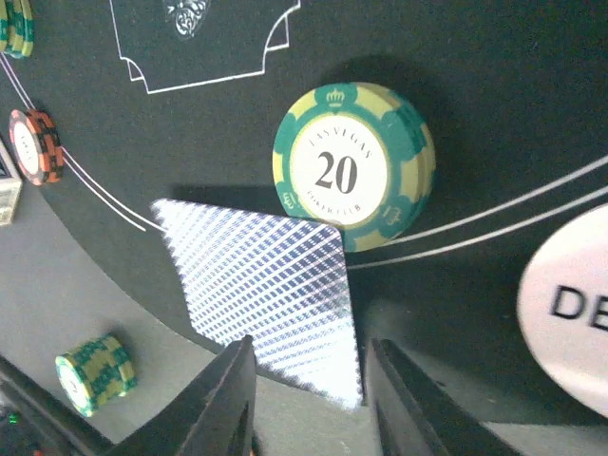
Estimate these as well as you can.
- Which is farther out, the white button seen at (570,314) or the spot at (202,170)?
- The spot at (202,170)
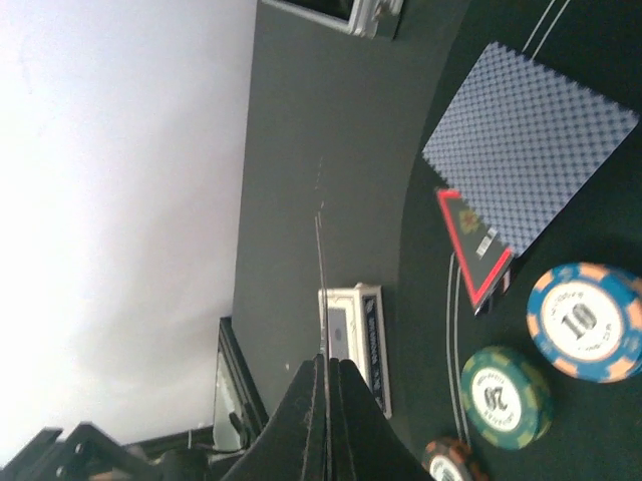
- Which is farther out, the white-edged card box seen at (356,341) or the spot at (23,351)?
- The spot at (23,351)
